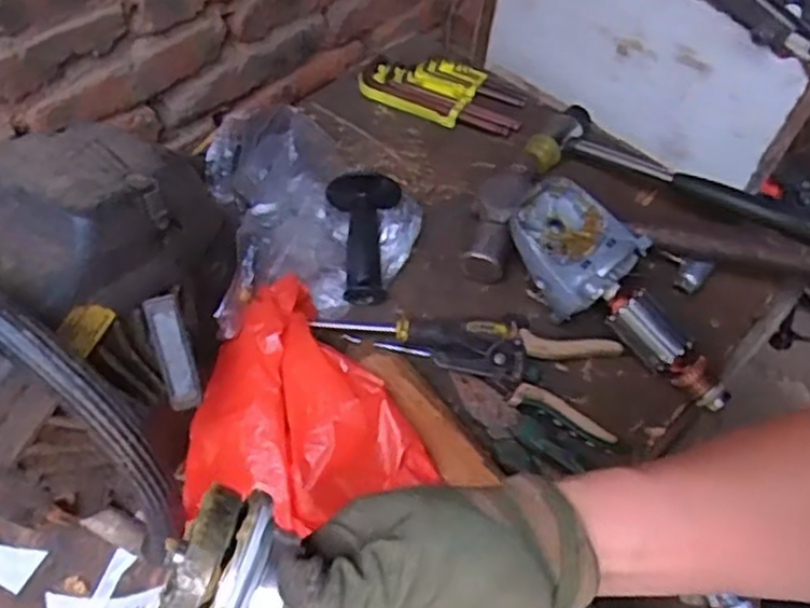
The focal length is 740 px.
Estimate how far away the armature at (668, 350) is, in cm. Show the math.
Edge pixels: (614, 295), (719, 410)
Actual size ≈ 12.1 cm
Apparent size = √((719 − 614)² + (410 − 295)²) = 156 px
Depth = focal length × actual size ÷ apparent size = 740 × 12.1 ÷ 156 = 57.4 cm
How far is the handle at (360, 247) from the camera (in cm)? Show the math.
Edge pixels: (359, 171), (384, 300)
Actual size ≈ 11.5 cm
Apparent size = √((384 − 359)² + (300 − 171)²) = 131 px
Depth = focal length × actual size ÷ apparent size = 740 × 11.5 ÷ 131 = 65.0 cm
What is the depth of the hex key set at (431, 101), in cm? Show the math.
Edge pixels: (361, 70), (520, 124)
Actual size ≈ 17.7 cm
Apparent size = √((520 − 361)² + (124 − 70)²) = 168 px
Depth = focal length × actual size ÷ apparent size = 740 × 17.7 ÷ 168 = 78.0 cm
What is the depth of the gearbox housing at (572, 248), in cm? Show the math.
Edge pixels: (515, 213), (616, 291)
Actual size ≈ 10.5 cm
Apparent size = √((616 − 515)² + (291 − 213)²) = 128 px
Depth = focal length × actual size ÷ apparent size = 740 × 10.5 ÷ 128 = 60.7 cm
